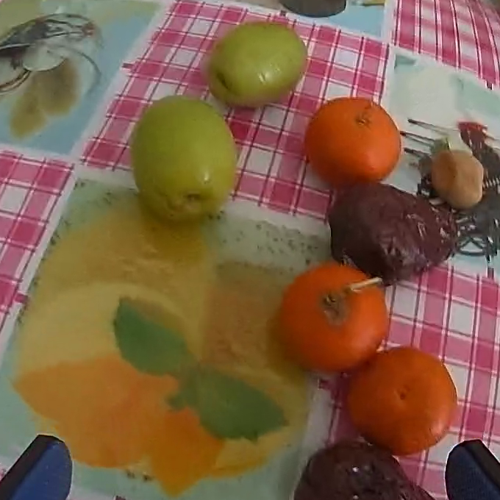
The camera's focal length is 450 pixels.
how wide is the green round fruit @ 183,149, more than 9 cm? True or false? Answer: false
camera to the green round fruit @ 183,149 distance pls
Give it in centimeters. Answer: approx. 14.2 cm
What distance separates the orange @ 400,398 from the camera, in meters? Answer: approx. 0.129 m
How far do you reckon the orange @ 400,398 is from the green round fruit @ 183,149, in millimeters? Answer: approx. 105 mm
